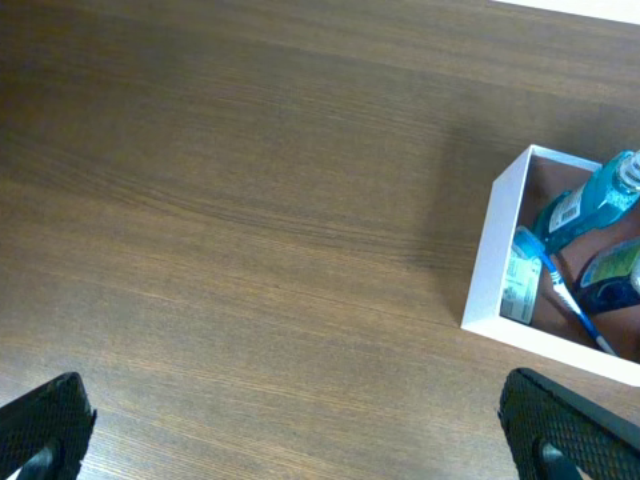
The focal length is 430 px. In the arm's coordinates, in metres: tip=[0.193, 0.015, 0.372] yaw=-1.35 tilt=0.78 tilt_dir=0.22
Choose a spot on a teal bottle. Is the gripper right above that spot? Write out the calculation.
Teal bottle: pixel (588, 207)
Where the gripper would land: (300, 387)
Error right in the picture ≈ 0.272 m
Error up in the picture ≈ 0.165 m
Picture right, in the arm's axes = (cos(yaw), sin(yaw)) = (cos(-1.35), sin(-1.35)) = (0.219, -0.976)
Picture up, in the arm's axes = (-sin(yaw), cos(yaw)) = (0.976, 0.219)
Move = error right * picture right + error up * picture up = 0.272 * (0.219, -0.976) + 0.165 * (0.976, 0.219) = (0.221, -0.229) m
Goal = tip + move = (0.193, 0.015) + (0.221, -0.229) = (0.414, -0.214) m
Length of the move = sqrt(0.221^2 + (-0.229)^2) = 0.318 m
Lined up (within 0.02 m)? 0.318 >= 0.02, so no
